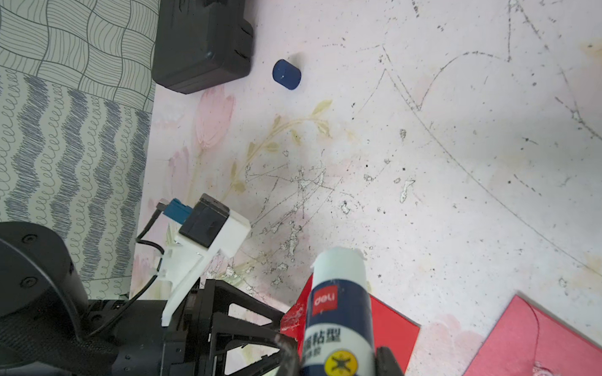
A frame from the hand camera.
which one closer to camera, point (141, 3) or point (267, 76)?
point (267, 76)

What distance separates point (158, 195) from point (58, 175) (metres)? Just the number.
0.181

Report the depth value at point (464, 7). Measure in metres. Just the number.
0.229

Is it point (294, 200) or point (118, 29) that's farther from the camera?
point (118, 29)

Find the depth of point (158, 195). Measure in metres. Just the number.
0.597

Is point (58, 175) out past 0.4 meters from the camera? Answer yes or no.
yes

